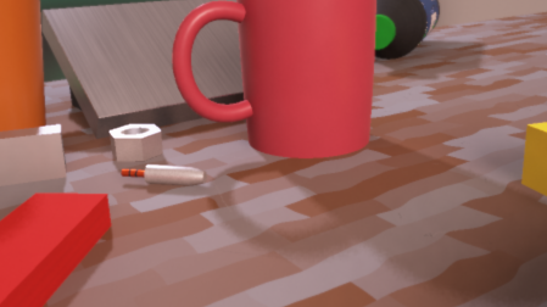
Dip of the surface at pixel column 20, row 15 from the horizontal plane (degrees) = 85 degrees
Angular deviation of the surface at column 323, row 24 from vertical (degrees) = 1 degree
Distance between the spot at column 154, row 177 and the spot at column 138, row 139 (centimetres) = 4.2 cm
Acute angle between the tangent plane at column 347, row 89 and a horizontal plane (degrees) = 88 degrees
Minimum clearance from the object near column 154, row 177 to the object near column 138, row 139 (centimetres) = 2.8 cm
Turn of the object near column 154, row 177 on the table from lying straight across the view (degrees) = 13 degrees
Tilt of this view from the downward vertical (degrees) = 72 degrees
